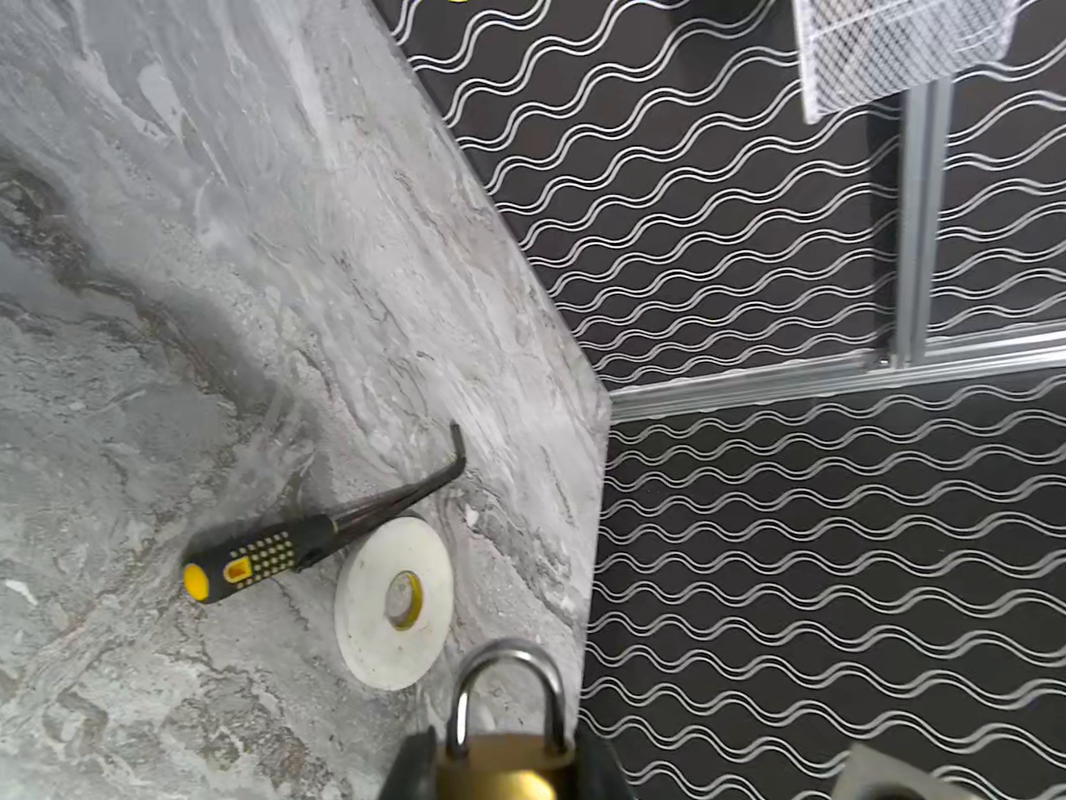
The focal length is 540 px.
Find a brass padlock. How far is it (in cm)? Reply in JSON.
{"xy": [504, 774], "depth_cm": 8.0}
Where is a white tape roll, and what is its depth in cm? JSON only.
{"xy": [391, 633], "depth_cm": 40.2}
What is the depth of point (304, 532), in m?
0.328
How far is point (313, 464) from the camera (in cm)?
36.2
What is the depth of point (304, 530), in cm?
32.9
